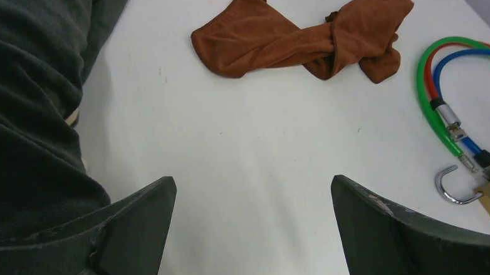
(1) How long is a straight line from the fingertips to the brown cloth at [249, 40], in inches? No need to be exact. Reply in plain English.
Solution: Straight-line range from the fingertips to the brown cloth: 13 in.
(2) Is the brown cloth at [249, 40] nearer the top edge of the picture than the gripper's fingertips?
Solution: Yes.
